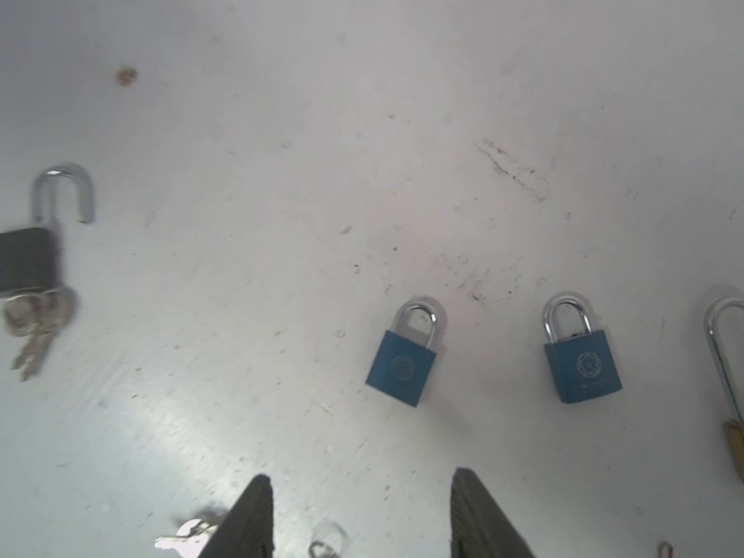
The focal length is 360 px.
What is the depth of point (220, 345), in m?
0.18
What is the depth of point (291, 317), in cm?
17.6
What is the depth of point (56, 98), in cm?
20.0
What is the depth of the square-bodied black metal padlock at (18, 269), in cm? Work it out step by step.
Physical size ≈ 3.0 cm
Opposite edges: (13, 231), (22, 292)
Size in the image = √((22 - 13)² + (292 - 231)²) = 62 px
Depth = focal length × physical size / size in the image = 360 × 3.0 / 62 = 17.4 cm
